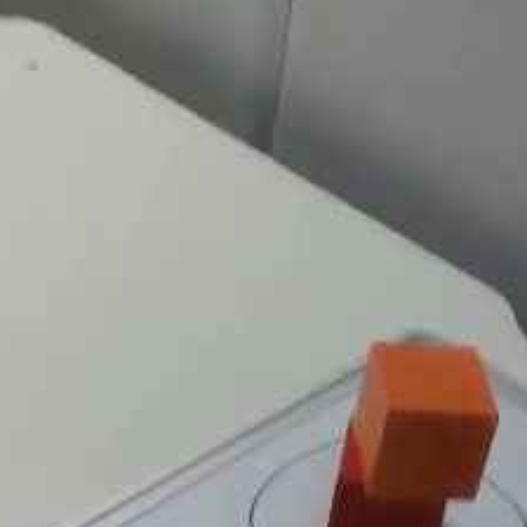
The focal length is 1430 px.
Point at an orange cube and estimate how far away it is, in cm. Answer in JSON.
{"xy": [429, 412], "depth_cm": 60.1}
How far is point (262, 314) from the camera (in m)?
0.842
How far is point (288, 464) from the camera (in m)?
0.726
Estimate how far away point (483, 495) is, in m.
0.720
